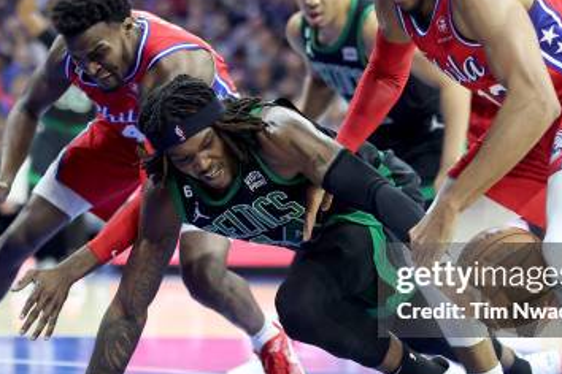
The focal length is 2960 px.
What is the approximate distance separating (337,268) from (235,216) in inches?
27.8

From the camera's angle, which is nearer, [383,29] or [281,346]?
[383,29]

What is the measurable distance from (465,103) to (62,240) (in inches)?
555

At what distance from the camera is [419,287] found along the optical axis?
35.5 ft

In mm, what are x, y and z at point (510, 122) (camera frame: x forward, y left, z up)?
(8568, -664, 186)

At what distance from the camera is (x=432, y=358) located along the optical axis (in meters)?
11.3

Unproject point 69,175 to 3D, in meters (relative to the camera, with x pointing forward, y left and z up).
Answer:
(12.88, 0.92, 0.05)

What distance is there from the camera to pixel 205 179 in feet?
32.3

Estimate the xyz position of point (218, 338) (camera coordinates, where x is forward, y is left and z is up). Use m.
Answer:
(19.00, 0.40, -0.97)

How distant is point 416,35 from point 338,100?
755 centimetres

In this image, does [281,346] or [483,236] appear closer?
[483,236]

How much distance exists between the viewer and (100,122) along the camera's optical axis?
12838 mm

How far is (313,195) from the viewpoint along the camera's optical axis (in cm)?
1045

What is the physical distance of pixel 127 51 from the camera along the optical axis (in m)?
11.4

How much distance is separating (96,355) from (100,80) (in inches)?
47.8

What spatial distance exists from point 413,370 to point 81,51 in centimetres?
173

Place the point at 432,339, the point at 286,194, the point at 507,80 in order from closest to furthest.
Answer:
1. the point at 507,80
2. the point at 286,194
3. the point at 432,339

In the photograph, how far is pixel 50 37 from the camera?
799 inches

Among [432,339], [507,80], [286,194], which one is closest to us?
[507,80]

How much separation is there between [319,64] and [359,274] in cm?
415

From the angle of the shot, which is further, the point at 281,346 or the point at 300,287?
the point at 281,346

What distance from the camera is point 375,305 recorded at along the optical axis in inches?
442

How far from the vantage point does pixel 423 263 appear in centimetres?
862
